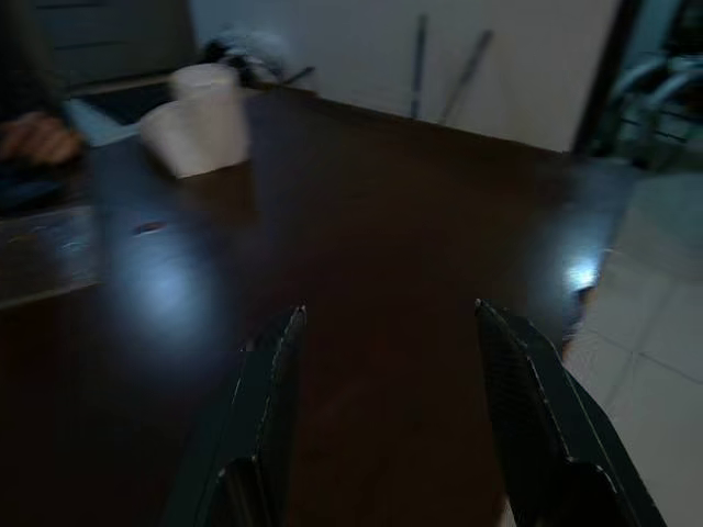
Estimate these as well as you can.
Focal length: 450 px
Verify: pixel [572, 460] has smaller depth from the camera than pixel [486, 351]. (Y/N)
Y

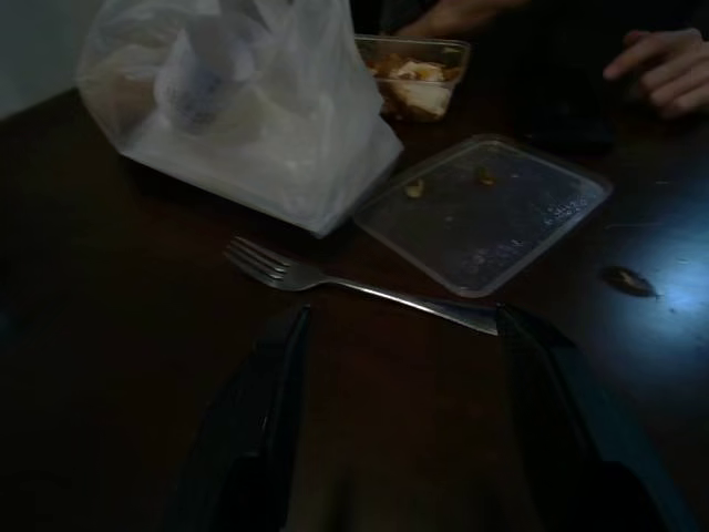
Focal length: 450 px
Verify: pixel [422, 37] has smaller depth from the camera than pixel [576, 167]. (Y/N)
N

